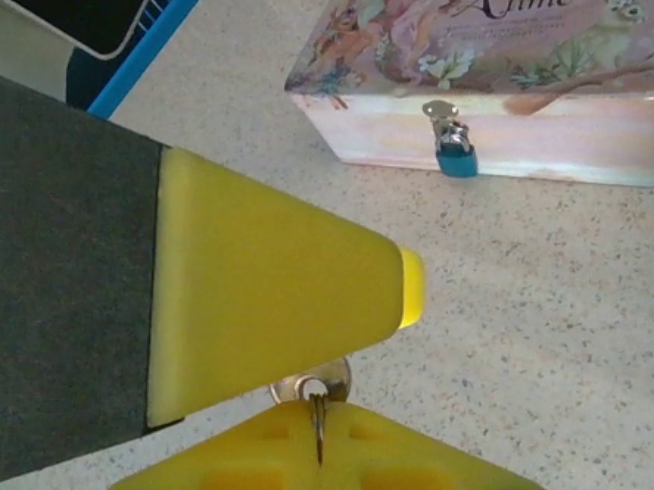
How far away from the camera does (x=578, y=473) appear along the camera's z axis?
0.294m

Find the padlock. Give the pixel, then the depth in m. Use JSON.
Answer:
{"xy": [457, 155], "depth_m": 0.377}

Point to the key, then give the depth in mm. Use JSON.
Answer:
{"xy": [317, 412], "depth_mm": 87}

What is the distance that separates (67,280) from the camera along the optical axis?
0.233ft

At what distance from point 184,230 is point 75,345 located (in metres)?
0.019

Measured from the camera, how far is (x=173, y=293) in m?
0.070

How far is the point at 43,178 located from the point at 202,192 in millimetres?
21

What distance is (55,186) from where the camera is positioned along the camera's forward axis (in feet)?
0.236

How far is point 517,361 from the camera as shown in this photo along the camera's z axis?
0.333 metres

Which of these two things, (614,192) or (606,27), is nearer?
(606,27)

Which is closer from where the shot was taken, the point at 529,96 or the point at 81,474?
the point at 529,96

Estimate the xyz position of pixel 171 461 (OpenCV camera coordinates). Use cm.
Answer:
(-2.0, 2.7, 7.3)

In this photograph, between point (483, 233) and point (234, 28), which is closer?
point (483, 233)

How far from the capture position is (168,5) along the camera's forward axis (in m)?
0.775

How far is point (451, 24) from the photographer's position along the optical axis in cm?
36.4

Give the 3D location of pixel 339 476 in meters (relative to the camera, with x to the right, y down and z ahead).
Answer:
(0.001, 0.027, 0.069)

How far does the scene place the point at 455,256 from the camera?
0.383 metres

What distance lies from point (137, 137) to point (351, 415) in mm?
50

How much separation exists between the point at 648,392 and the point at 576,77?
0.166 m
